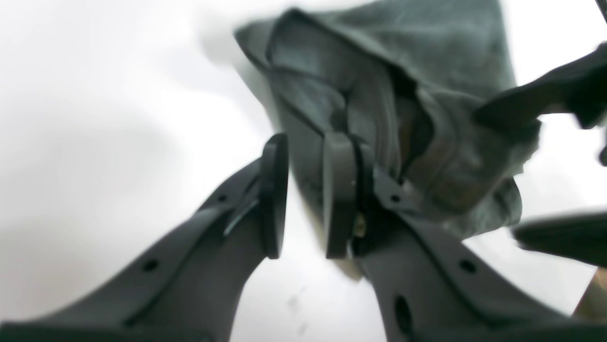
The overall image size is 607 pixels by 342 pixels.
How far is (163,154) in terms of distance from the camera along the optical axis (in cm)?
18.1

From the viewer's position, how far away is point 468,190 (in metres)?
0.256

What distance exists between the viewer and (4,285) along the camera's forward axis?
0.472ft

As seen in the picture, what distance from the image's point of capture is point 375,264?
91mm

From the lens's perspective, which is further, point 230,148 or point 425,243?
point 230,148

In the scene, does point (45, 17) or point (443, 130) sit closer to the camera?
point (45, 17)

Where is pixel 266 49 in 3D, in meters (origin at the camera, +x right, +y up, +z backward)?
(-0.027, 0.091, -0.217)

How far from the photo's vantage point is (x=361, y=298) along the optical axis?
0.210 metres

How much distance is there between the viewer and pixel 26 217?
0.152m

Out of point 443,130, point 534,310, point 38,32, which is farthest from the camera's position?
point 443,130

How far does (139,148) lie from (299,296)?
0.451ft

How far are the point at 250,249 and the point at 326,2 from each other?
9.47 inches

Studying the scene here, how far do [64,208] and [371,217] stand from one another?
0.164m

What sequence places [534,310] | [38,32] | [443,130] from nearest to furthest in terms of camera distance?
[534,310] < [38,32] < [443,130]

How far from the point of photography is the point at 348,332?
20.1cm

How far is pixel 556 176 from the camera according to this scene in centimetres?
36.7

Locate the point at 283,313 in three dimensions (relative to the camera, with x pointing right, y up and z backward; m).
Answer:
(-0.013, -0.092, -0.188)

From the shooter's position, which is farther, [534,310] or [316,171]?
[316,171]

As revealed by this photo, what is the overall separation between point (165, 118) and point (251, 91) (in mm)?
61

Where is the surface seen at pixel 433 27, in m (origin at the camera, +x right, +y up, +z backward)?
(0.133, 0.147, -0.292)

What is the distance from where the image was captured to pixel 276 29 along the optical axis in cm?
22.5

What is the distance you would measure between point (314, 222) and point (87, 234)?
13.3 cm
